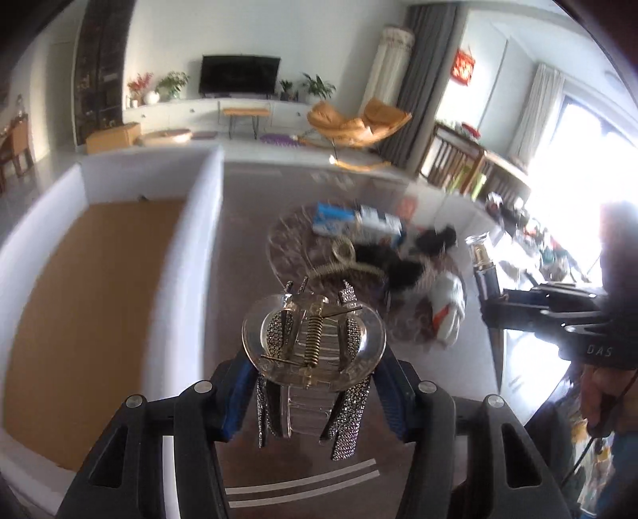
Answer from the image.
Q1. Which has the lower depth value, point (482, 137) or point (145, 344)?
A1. Point (145, 344), it seems.

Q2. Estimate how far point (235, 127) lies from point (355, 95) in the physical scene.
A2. Looks like 1.5 meters.

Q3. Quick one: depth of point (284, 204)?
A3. Roughly 0.4 meters.

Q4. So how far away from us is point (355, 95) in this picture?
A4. Somewhere near 2.4 meters.

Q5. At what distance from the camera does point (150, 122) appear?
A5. Estimated at 1.9 meters.

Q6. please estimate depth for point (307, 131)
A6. It's 2.4 meters away.

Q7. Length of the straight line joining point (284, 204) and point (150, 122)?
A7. roughly 2.8 meters

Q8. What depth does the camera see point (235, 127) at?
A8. Somewhere near 2.3 meters.

